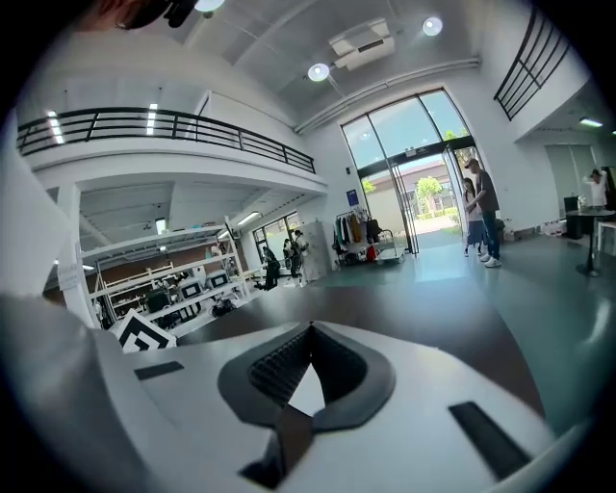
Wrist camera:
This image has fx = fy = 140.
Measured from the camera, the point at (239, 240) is 593.6 cm away.
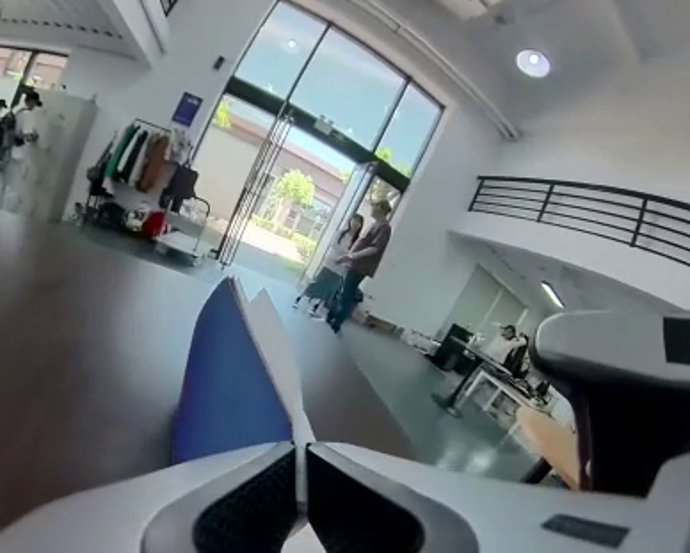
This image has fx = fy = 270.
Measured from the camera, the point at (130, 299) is 35.9 cm away.
